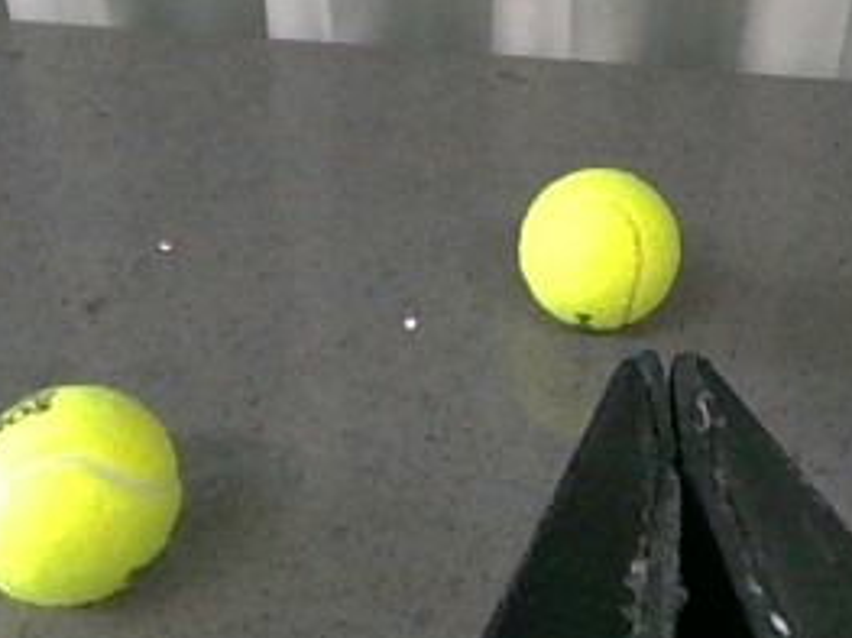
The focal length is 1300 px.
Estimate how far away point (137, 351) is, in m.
0.526
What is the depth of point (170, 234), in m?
0.597
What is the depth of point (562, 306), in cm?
53.3
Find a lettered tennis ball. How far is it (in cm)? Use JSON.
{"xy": [69, 487], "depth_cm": 38.9}
